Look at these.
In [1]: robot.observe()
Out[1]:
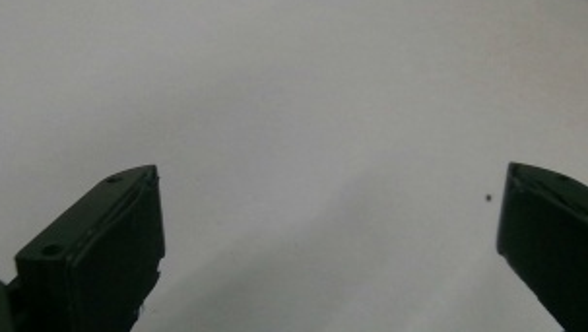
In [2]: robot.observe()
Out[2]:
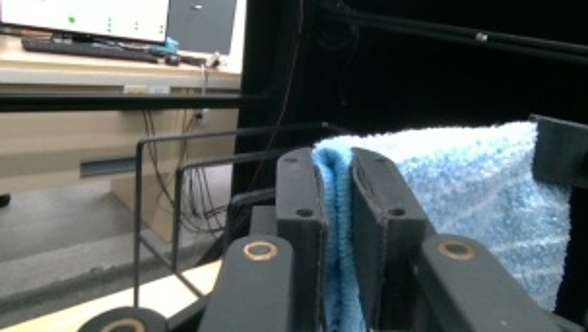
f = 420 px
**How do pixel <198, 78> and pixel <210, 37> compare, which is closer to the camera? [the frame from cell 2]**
pixel <198, 78>

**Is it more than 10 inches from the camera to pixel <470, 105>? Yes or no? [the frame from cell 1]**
no

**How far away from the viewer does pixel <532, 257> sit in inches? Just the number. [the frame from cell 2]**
7.1

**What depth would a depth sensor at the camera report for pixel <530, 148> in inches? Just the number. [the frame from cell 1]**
6.8

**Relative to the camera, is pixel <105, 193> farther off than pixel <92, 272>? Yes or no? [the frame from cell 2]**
yes

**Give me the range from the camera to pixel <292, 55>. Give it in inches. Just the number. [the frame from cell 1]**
7.4

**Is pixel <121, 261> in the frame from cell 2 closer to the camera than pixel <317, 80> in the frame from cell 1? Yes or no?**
no

